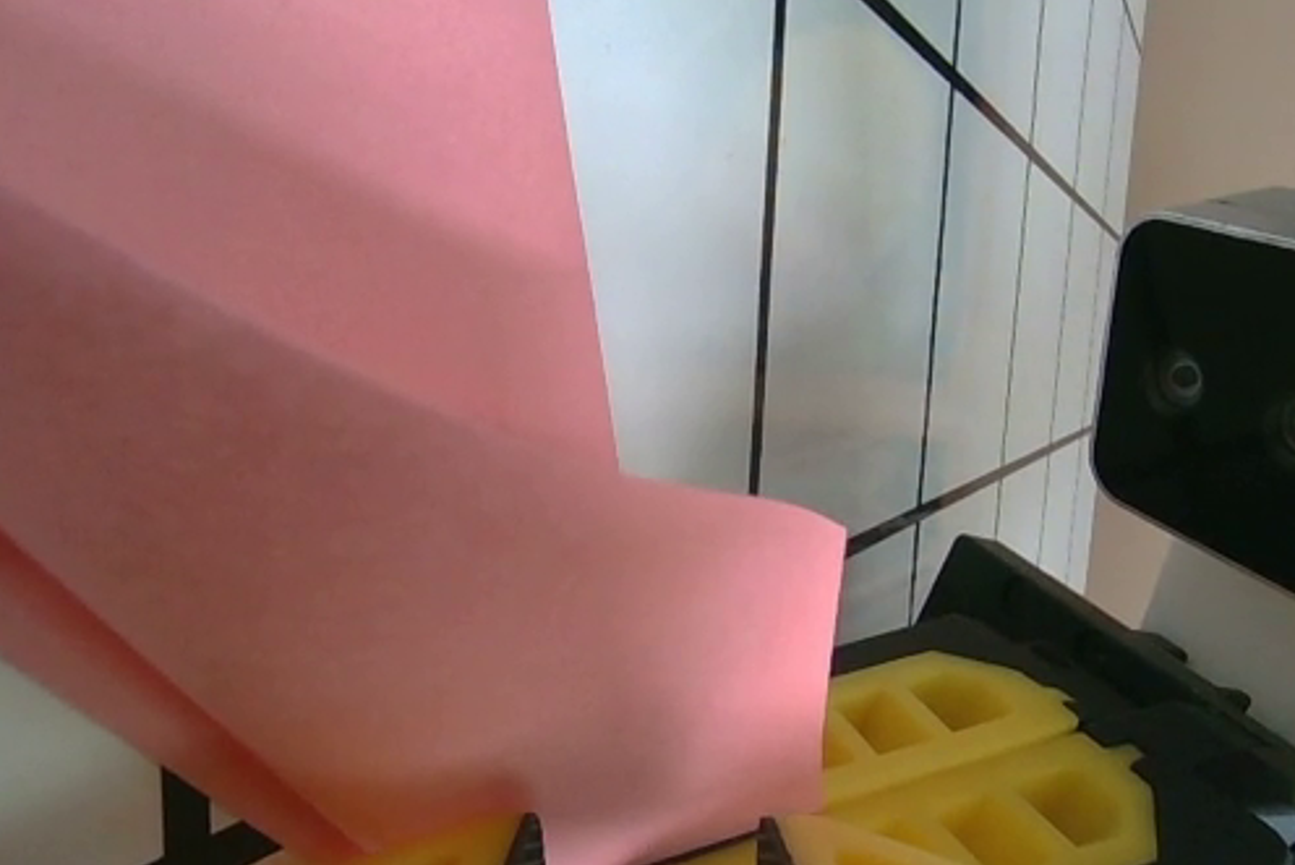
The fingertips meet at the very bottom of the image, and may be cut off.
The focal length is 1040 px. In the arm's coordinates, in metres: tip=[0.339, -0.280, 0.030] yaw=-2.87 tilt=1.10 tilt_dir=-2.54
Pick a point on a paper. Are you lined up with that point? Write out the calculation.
Paper: at (275, 377)
Where the gripper would land if lowered vertically: (559, 834)
Offset right in the picture ≈ -0.024 m
Offset up in the picture ≈ 0.045 m
Picture right, in the arm's axes = (cos(yaw), sin(yaw)) = (cos(-2.87), sin(-2.87)) = (-0.963, -0.268)
Picture up, in the arm's axes = (-sin(yaw), cos(yaw)) = (0.268, -0.963)
Move = offset right * picture right + offset up * picture up = -0.024 * (-0.963, -0.268) + 0.045 * (0.268, -0.963) = (0.035, -0.037) m
Target = tip + move = (0.339, -0.280) + (0.035, -0.037) = (0.374, -0.317) m
Length of the move = sqrt(0.035^2 + (-0.037)^2) = 0.051 m
Lined up (within 0.02 m)? 0.051 >= 0.02, so no
